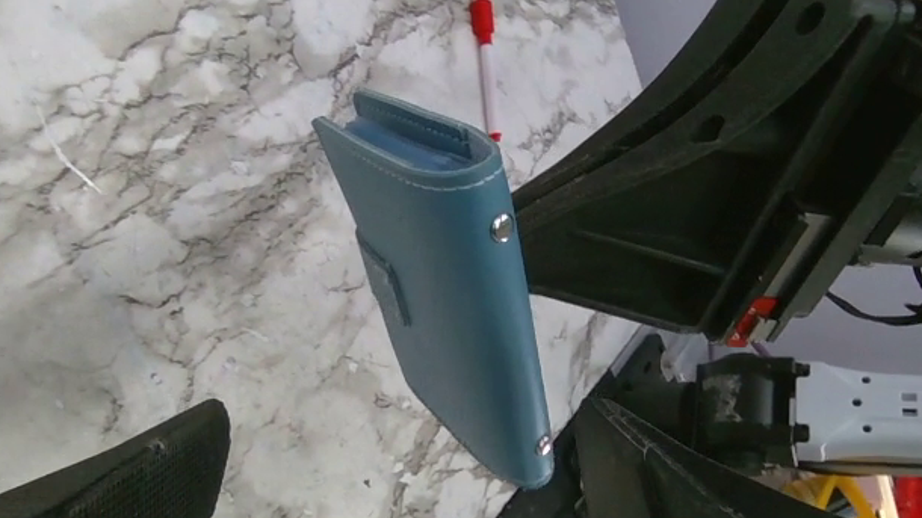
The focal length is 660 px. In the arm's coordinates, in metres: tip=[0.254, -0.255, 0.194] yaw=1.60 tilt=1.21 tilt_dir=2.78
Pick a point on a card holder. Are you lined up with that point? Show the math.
Card holder: pixel (416, 163)
Going straight down, the gripper lands at: (101, 427)
Error right in the picture: about -0.004 m
Error up in the picture: about 0.055 m
Picture right, in the arm's axes = (cos(yaw), sin(yaw)) = (cos(1.60), sin(1.60)) = (-0.029, 1.000)
Picture up, in the arm's axes = (-sin(yaw), cos(yaw)) = (-1.000, -0.029)
Move = error right * picture right + error up * picture up = -0.004 * (-0.029, 1.000) + 0.055 * (-1.000, -0.029) = (-0.055, -0.006) m
New position = tip + move = (0.254, -0.255) + (-0.055, -0.006) = (0.199, -0.261) m
Length of the move = sqrt((-0.055)^2 + (-0.006)^2) = 0.055 m
Lined up (within 0.02 m)? 0.055 >= 0.02, so no
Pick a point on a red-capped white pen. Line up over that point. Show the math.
Red-capped white pen: pixel (482, 9)
Going straight down, the gripper lands at: (101, 427)
Error right in the picture: about 0.234 m
Error up in the picture: about 0.307 m
Picture right, in the arm's axes = (cos(yaw), sin(yaw)) = (cos(1.60), sin(1.60)) = (-0.029, 1.000)
Picture up, in the arm's axes = (-sin(yaw), cos(yaw)) = (-1.000, -0.029)
Move = error right * picture right + error up * picture up = 0.234 * (-0.029, 1.000) + 0.307 * (-1.000, -0.029) = (-0.314, 0.225) m
New position = tip + move = (0.254, -0.255) + (-0.314, 0.225) = (-0.060, -0.030) m
Length of the move = sqrt((-0.314)^2 + 0.225^2) = 0.386 m
Lined up already (within 0.02 m)? 0.386 >= 0.02, so no
